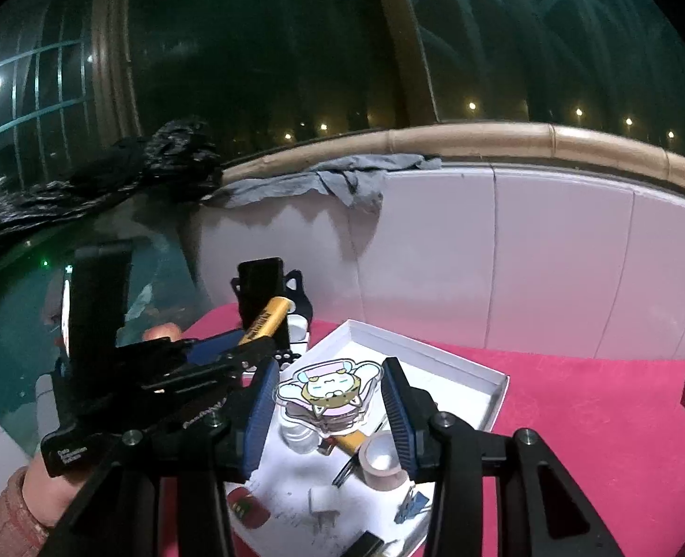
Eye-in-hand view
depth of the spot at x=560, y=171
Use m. 0.256 m
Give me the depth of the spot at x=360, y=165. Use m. 0.347 m
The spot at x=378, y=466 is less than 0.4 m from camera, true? Yes
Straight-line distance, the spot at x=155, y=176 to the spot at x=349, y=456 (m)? 0.482 m
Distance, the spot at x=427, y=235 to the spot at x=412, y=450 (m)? 0.315 m
